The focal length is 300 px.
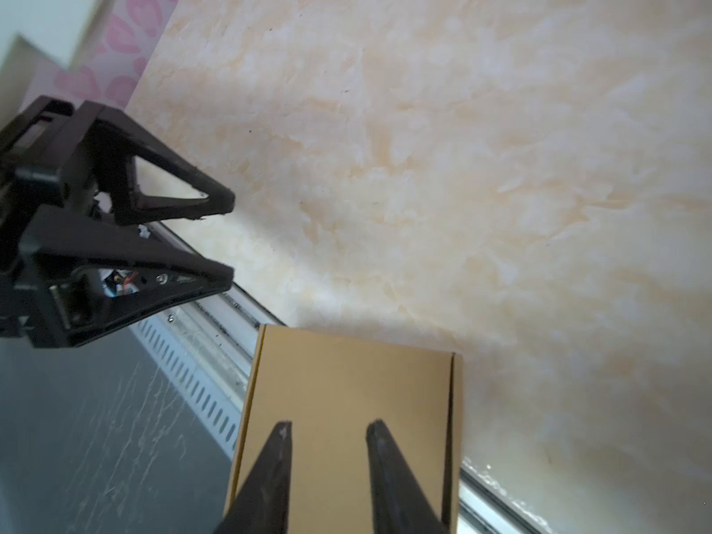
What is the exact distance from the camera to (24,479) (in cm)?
39.3

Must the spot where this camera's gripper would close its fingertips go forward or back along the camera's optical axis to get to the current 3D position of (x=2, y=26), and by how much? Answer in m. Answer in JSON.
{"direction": "back", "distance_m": 0.017}

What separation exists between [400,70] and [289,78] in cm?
14.1

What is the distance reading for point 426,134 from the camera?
0.939 ft

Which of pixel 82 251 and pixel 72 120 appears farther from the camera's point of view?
pixel 72 120

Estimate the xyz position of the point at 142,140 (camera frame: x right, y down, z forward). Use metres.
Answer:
(-0.120, -0.066, 0.156)

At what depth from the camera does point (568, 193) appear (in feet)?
0.782

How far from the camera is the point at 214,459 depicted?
0.954ft

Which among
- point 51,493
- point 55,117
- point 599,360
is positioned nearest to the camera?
point 55,117

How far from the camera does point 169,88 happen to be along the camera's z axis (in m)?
0.458

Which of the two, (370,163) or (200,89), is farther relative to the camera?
(200,89)

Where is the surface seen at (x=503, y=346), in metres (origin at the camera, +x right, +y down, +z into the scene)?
(0.106, 0.055, 0.232)

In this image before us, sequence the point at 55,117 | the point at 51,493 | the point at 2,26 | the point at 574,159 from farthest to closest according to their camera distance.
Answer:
the point at 51,493, the point at 574,159, the point at 55,117, the point at 2,26

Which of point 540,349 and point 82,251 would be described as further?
point 540,349

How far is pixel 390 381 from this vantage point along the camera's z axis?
199mm

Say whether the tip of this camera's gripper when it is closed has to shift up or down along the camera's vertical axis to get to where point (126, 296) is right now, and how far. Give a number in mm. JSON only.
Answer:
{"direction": "up", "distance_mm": 37}

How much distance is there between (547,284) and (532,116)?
0.128 meters

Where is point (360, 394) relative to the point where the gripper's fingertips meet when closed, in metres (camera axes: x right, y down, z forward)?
(0.011, 0.029, 0.109)

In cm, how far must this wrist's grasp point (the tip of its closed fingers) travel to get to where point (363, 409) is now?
11.3

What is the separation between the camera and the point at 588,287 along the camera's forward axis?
223mm

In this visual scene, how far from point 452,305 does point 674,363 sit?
0.417 feet

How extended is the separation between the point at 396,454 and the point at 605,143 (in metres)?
0.265

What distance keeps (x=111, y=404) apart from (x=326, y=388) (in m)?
0.343

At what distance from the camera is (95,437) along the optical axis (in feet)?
1.173

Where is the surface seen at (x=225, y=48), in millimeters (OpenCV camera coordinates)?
(-194, -300, 424)

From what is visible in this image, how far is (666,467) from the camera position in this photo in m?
0.193

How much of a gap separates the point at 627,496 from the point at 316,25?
487mm
